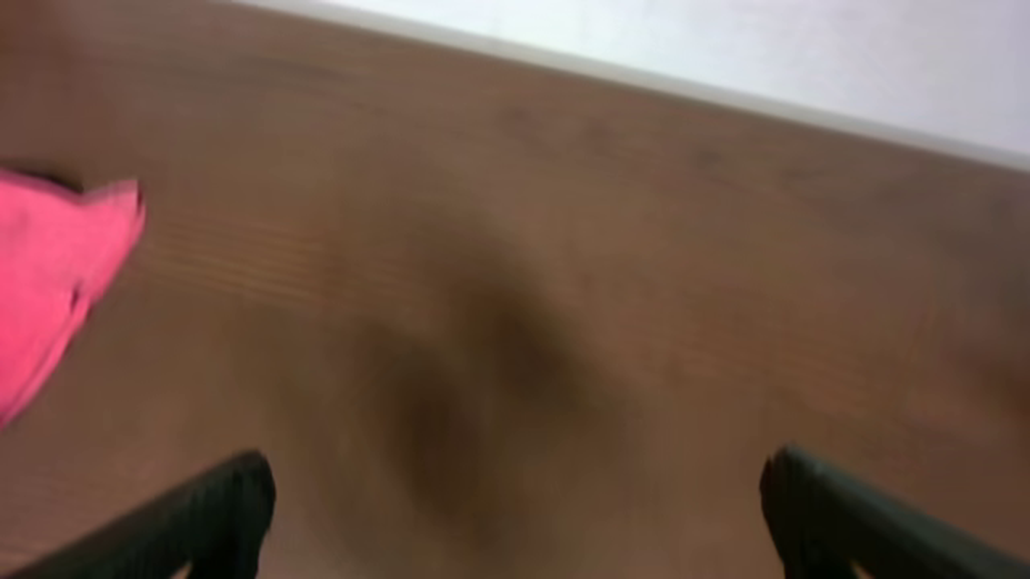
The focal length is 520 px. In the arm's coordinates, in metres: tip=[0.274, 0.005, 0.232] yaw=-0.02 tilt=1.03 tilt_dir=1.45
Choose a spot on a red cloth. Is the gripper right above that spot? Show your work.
Red cloth: at (70, 234)
Spot straight below the gripper: (443, 570)
Gap right in the picture ≈ -0.273 m
Gap up in the picture ≈ 0.198 m
Picture right, in the arm's axes = (cos(yaw), sin(yaw)) = (cos(-0.02), sin(-0.02)) = (1.000, -0.020)
Picture up, in the arm's axes = (-sin(yaw), cos(yaw)) = (0.020, 1.000)
Move = gap right × picture right + gap up × picture up = -0.273 × (1.000, -0.020) + 0.198 × (0.020, 1.000) = (-0.269, 0.203) m
Goal = tip + move = (0.274, 0.005) + (-0.269, 0.203) = (0.005, 0.208) m
Distance to move = √((-0.269)² + 0.203²) = 0.337 m
Lined up (within 0.02 m)? 0.337 ≥ 0.02, so no
